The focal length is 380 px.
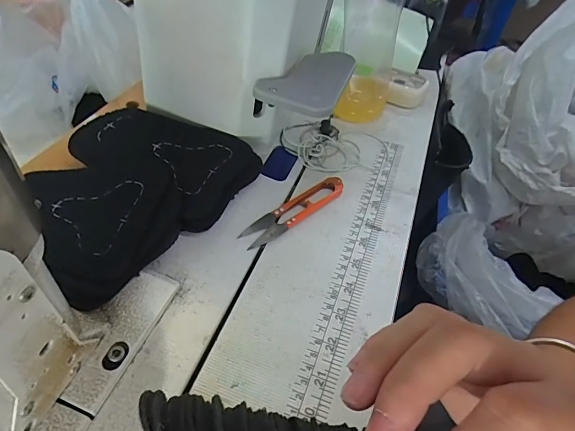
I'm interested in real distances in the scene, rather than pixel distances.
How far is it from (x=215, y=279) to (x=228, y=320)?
3.6 cm

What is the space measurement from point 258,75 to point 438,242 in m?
0.370

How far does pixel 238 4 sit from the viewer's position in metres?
0.286

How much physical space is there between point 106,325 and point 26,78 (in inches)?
11.64

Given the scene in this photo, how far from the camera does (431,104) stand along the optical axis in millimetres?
537

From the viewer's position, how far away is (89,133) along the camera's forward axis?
34.3 centimetres

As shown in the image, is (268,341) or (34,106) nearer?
(268,341)

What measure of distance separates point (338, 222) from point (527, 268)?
18.73 inches

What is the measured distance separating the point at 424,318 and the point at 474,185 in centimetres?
56.5

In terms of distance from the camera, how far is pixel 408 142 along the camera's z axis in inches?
18.23

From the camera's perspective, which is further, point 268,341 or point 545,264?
point 545,264

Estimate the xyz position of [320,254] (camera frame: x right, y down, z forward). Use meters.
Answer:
(0.028, 0.033, 0.328)

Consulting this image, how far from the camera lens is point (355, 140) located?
0.447 m

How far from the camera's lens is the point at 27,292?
162 mm

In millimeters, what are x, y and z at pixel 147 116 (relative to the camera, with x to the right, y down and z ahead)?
(-136, -96, 373)

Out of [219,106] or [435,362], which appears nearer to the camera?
[435,362]

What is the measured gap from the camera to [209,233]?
12.94 inches

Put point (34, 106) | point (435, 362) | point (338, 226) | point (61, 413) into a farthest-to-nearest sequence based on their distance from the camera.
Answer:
point (34, 106), point (338, 226), point (61, 413), point (435, 362)

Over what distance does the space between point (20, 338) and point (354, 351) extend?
20.0 cm

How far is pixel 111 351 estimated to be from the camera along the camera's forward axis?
0.806ft

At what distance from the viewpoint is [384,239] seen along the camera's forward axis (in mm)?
346

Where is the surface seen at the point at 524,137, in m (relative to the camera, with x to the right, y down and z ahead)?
(0.360, -0.119, 0.583)

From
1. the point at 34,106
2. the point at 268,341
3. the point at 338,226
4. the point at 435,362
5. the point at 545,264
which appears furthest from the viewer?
the point at 545,264
